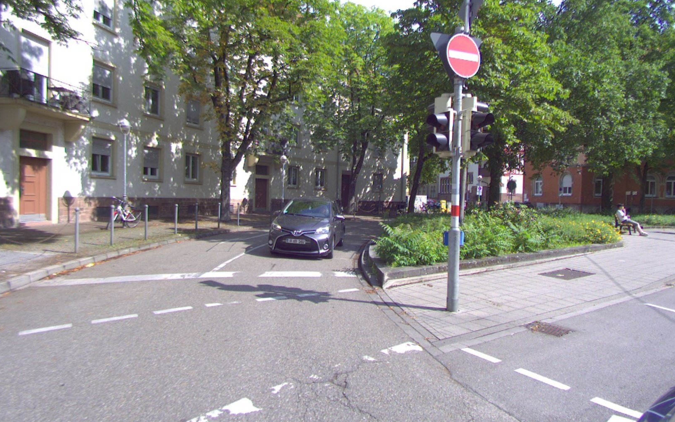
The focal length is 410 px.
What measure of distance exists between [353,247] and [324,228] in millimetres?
2221

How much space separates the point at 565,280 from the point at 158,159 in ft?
61.6

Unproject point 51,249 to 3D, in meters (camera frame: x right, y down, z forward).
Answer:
(-6.59, 0.85, 9.39)

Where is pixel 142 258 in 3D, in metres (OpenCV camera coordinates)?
(-4.40, 1.04, 9.28)

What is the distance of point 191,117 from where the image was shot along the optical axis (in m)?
22.9

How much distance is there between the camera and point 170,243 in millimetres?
12122

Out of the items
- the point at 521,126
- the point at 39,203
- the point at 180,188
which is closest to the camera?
the point at 39,203

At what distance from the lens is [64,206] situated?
15.4m

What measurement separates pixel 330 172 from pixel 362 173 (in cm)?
370

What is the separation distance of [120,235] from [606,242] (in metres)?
14.7

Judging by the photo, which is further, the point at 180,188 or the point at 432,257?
the point at 180,188

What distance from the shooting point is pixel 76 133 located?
600 inches

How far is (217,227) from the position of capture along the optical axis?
1654cm

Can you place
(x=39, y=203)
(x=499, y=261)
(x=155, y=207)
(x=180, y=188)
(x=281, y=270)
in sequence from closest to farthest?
1. (x=281, y=270)
2. (x=499, y=261)
3. (x=39, y=203)
4. (x=155, y=207)
5. (x=180, y=188)

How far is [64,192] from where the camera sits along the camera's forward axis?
607 inches

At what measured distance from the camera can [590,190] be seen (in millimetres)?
43984

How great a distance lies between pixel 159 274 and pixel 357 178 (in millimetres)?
29451

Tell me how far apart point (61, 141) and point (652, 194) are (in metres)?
51.2

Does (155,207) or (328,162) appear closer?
(155,207)

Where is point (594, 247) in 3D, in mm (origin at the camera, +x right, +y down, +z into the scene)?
(7380, 996, 12127)

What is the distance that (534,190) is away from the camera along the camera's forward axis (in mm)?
51650

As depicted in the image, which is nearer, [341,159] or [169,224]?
[169,224]

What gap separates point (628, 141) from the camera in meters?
17.2
